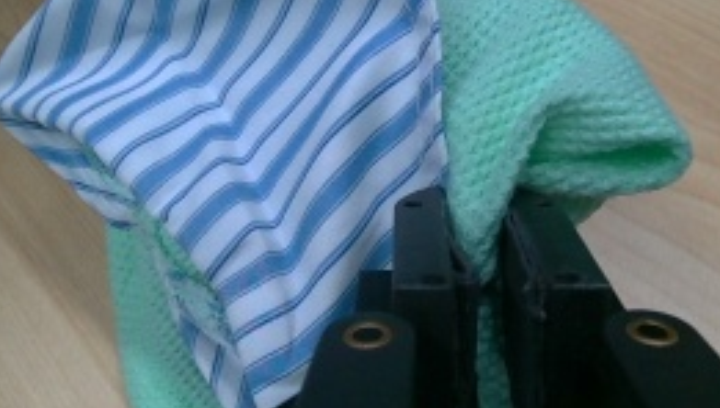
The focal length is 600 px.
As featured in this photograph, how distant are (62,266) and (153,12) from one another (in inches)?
3.54

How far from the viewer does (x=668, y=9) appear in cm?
20.4

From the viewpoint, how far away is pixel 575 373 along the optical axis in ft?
0.235

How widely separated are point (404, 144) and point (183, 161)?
4.5 centimetres

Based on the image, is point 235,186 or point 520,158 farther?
point 235,186

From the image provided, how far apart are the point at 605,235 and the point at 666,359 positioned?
4.29 inches

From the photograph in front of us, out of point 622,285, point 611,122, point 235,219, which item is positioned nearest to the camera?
point 611,122

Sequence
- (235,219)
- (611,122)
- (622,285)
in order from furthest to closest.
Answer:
(622,285) → (235,219) → (611,122)

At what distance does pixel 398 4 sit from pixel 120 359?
0.118 m

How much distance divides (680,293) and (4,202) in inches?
7.97

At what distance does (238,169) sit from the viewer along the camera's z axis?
12.1cm

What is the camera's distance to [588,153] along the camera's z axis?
98mm

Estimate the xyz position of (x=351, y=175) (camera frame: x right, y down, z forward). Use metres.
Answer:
(-0.001, -0.005, 0.109)

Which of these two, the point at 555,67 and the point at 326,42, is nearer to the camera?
the point at 555,67

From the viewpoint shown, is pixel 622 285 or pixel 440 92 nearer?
pixel 440 92

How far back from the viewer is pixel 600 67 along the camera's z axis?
0.309 feet

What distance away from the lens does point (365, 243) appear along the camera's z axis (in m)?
0.106

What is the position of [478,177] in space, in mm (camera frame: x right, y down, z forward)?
(19, -4, 93)

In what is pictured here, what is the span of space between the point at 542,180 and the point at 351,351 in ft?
0.173

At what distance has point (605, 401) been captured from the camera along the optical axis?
67mm

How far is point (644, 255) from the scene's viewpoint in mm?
158

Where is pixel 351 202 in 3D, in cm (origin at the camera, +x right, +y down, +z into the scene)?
(-0.1, 0.0, 10.9)

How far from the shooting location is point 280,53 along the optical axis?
124mm
